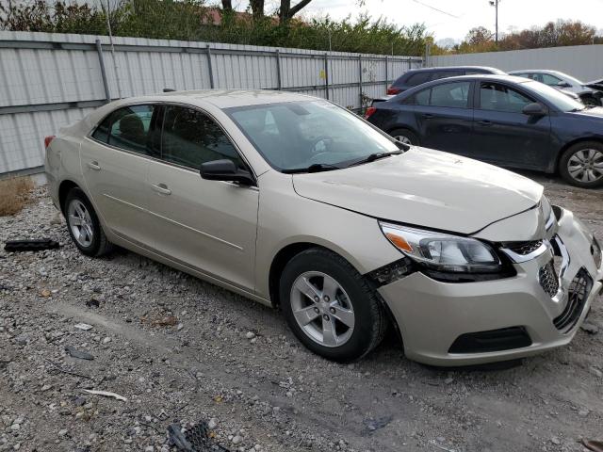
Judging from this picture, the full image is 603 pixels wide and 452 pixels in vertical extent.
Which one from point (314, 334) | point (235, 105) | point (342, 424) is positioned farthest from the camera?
point (235, 105)

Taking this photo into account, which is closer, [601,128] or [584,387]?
[584,387]

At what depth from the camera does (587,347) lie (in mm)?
3090

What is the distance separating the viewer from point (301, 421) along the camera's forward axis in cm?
258

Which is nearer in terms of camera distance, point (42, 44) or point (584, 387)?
point (584, 387)

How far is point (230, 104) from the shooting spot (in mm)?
3650

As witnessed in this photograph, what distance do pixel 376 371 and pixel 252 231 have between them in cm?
112

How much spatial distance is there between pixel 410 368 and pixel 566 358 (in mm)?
933

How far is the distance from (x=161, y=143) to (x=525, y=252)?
266 cm

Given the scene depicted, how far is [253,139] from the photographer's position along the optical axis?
3.35 metres

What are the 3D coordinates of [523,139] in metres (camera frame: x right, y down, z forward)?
(3.15, -1.22, 7.13)

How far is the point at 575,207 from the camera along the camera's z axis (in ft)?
19.9

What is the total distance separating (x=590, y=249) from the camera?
323cm

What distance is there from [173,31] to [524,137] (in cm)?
862

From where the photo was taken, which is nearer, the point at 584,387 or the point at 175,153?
the point at 584,387

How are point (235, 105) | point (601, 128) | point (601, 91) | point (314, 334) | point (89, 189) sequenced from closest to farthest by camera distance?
point (314, 334) < point (235, 105) < point (89, 189) < point (601, 128) < point (601, 91)

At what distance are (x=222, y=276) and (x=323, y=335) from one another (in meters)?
0.86

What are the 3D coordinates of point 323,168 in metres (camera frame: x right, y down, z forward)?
(0.15, -0.38, 3.29)

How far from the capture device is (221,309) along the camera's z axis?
3.76 meters

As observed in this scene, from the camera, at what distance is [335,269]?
9.05 ft

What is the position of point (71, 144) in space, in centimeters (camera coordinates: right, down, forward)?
(-212, -75, 462)

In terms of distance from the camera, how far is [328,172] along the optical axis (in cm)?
321

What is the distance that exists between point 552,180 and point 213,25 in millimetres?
10586
